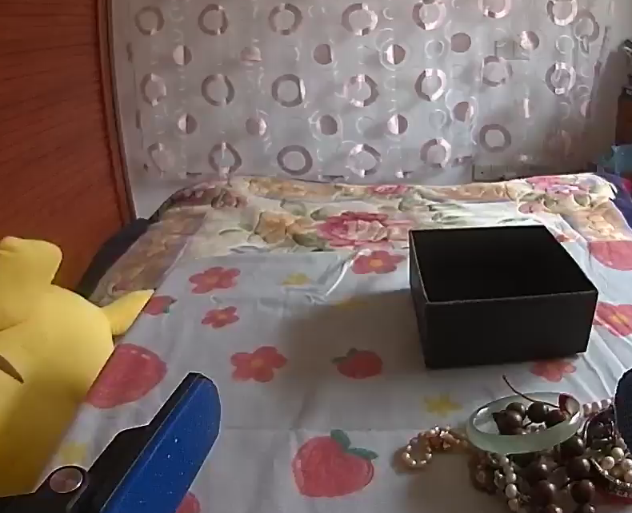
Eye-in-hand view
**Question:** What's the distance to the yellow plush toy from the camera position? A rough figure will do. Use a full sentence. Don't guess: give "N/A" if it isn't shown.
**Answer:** The camera is separated from the yellow plush toy by 0.54 meters.

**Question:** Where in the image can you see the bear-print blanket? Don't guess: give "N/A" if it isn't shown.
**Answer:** N/A

